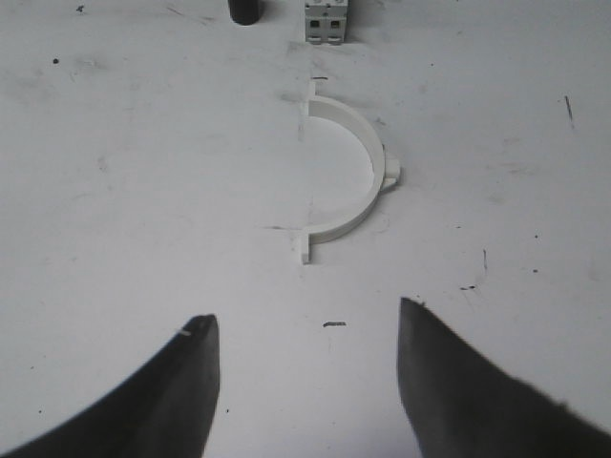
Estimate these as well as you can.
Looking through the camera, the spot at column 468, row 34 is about 17.0 inches away.
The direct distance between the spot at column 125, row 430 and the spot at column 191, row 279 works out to 10.8 inches.
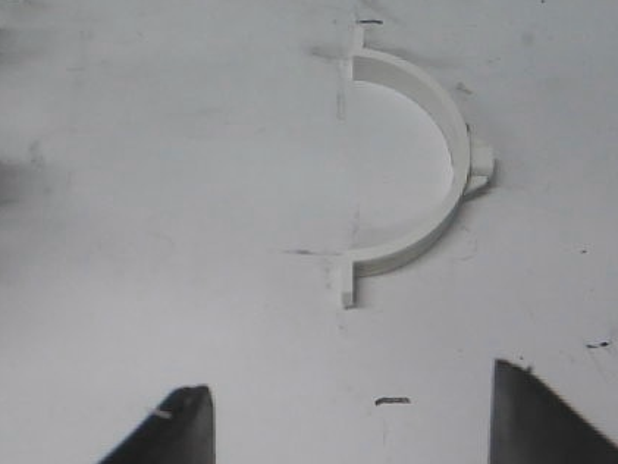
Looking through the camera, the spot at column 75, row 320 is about 13.5 inches away.
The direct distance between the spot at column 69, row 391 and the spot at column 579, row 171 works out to 10.5 inches.
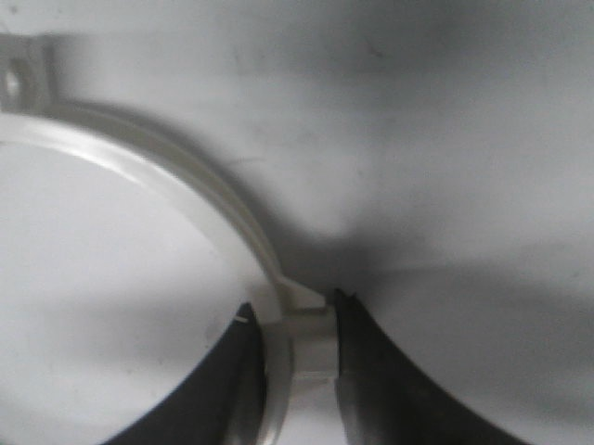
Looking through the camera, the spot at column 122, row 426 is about 5.6 inches away.
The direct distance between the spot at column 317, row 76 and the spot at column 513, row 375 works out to 4.0 inches.
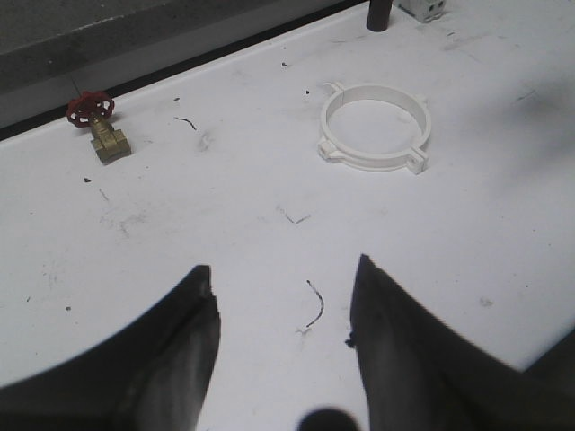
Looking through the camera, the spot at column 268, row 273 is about 15.4 inches away.
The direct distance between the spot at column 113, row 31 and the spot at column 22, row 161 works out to 6.7 inches.
